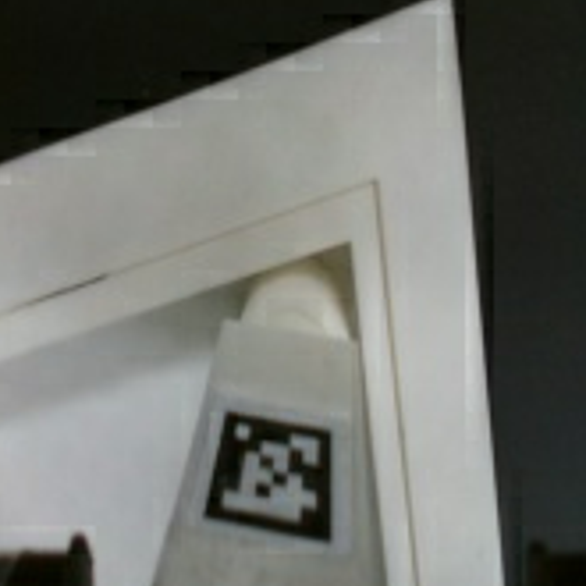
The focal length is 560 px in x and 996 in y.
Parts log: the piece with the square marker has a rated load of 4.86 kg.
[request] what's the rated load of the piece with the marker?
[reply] 4.86 kg
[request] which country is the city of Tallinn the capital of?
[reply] Tallinn is the capital of Estonia.
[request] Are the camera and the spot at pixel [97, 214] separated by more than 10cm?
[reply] yes
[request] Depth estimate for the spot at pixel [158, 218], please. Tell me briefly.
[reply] About 13.5cm from the camera.
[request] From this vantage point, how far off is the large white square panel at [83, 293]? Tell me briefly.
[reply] Roughly 13.7cm from the viewpoint.
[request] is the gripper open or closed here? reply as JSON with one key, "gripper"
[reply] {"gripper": "open"}
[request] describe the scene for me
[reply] A white, frame-like part with a sharp corner fills much of the view against a dark background. Inside its corner is a pale grey piece with a rounded off-white end and a black-and-white square marker on it. Dark shapes show at the bottom left and bottom right edges, and the image is a bit blurry.
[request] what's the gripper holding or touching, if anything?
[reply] nothing that can be seen
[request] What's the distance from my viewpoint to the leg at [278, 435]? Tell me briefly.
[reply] Roughly 9.9cm.
